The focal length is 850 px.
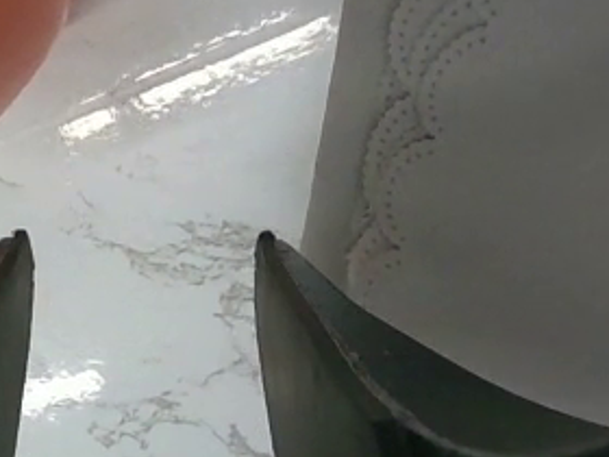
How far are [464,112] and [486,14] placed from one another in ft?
0.086

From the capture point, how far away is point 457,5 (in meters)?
0.218

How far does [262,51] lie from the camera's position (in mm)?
241

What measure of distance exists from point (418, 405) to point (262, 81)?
0.576 feet

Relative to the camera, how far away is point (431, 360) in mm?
98

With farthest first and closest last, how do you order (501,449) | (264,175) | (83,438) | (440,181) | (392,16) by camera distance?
(83,438), (264,175), (440,181), (392,16), (501,449)

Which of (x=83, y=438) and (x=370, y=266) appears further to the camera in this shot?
(x=83, y=438)

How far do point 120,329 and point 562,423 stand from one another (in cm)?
23.7

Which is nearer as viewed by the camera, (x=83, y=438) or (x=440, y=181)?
(x=440, y=181)

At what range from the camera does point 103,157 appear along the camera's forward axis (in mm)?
266

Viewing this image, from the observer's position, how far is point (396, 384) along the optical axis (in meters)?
0.089

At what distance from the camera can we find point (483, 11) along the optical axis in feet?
0.714

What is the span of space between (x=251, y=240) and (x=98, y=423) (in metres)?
0.104

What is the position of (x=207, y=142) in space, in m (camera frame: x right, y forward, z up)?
(-0.030, 0.258, 0.026)

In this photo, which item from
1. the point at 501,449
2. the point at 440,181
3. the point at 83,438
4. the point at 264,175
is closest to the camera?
the point at 501,449

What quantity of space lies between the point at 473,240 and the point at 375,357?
15.4 centimetres

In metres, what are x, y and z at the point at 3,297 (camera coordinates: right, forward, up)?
(-0.042, 0.115, -0.010)

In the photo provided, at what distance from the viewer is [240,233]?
27.2 centimetres

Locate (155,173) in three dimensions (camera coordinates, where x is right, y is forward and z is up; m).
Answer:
(-0.047, 0.266, 0.017)

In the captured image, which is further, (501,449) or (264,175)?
(264,175)

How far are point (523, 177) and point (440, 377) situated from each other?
0.504 feet

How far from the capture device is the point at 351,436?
83 mm

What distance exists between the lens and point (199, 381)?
304mm
